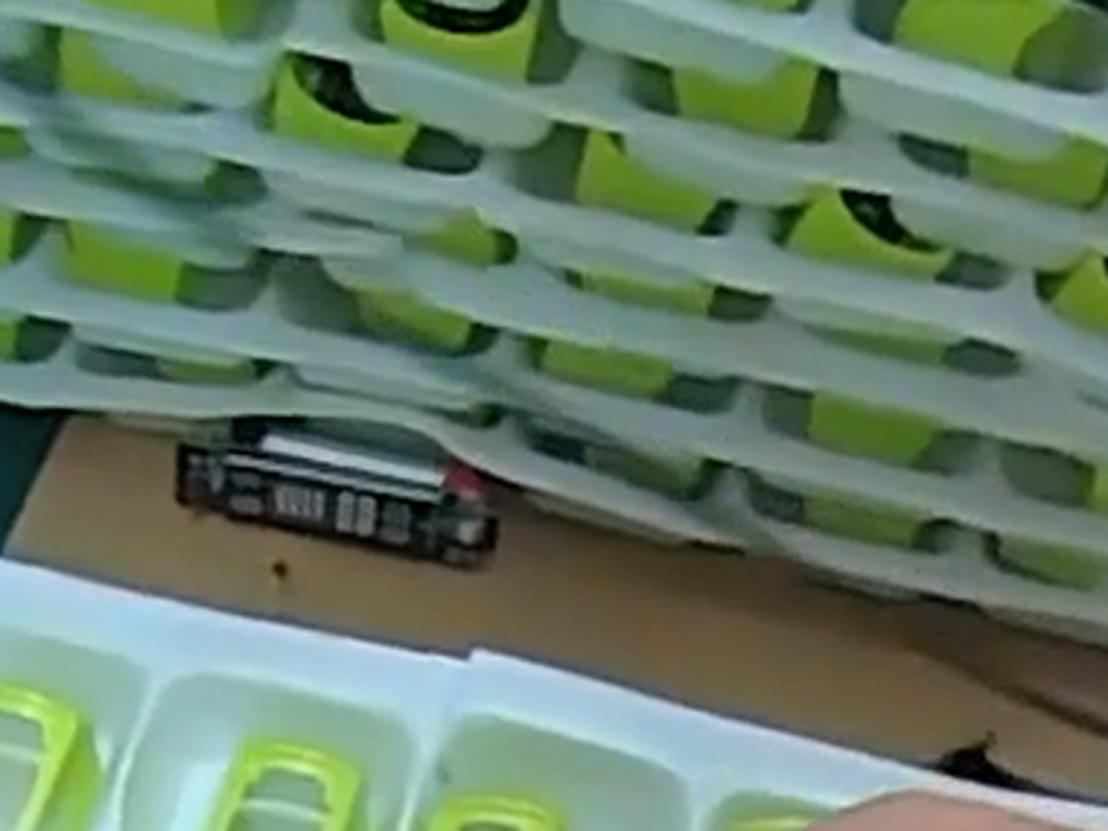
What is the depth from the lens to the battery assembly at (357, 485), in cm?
46.8
